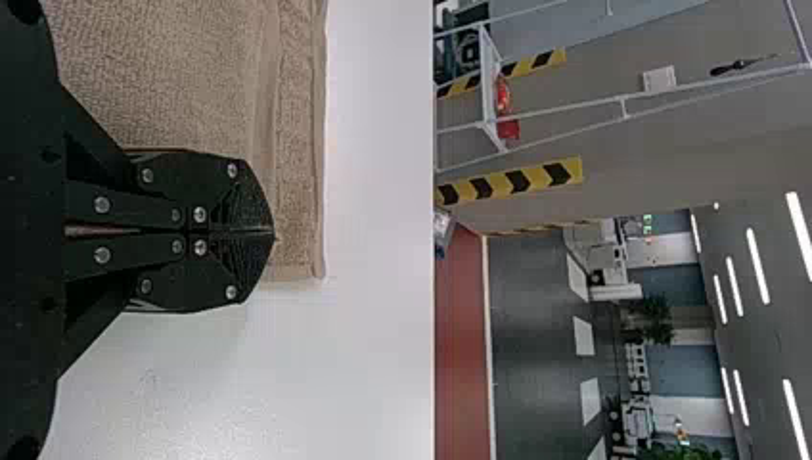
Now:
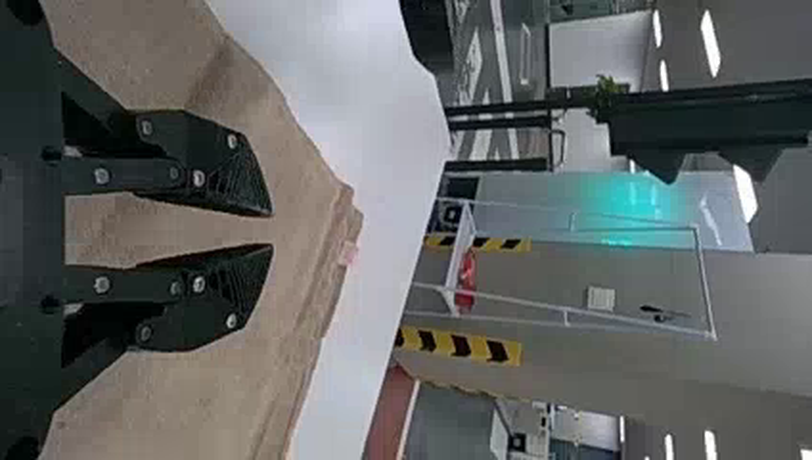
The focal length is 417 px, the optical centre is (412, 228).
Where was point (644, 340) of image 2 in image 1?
[719, 106]
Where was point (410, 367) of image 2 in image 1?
[472, 223]
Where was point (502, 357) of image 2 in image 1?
[564, 177]
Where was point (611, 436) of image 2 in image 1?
[688, 250]
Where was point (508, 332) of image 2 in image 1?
[564, 148]
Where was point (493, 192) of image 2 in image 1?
[508, 8]
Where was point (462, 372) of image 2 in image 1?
[525, 210]
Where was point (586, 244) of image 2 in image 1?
[630, 27]
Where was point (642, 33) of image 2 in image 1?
out of view
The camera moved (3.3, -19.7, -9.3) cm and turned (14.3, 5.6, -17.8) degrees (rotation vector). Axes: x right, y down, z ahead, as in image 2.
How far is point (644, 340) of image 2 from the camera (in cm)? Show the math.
Match in image 1: (719, 106)
Lens distortion: small
Corrected for the turn = (719, 106) rotated by (-14.3, -5.6, 17.8) degrees = (662, 301)
Parallax in y = 301 - 340 = -39 px
Pixels from centre = 301 - 228 = 73 px
Depth = (focal length * move down - pixels from centre * move ahead) / parallax = (417 * (-19.7) - 73 * (-9.3)) / (-39) = (-8214.9 - (-678.9)) / (-39) = -7536 / (-39) = 193.2 cm
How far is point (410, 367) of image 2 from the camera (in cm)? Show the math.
Match in image 1: (472, 223)
Lens distortion: small
Corrected for the turn = (472, 223) rotated by (-14.3, -5.6, 17.8) degrees = (415, 340)
Parallax in y = 340 - 367 = -27 px
Pixels from centre = 340 - 228 = 112 px
Depth = (focal length * move down - pixels from centre * move ahead) / parallax = (417 * (-19.7) - 112 * (-9.3)) / (-27) = (-8214.9 - (-1041.6)) / (-27) = -7173.3 / (-27) = 265.7 cm
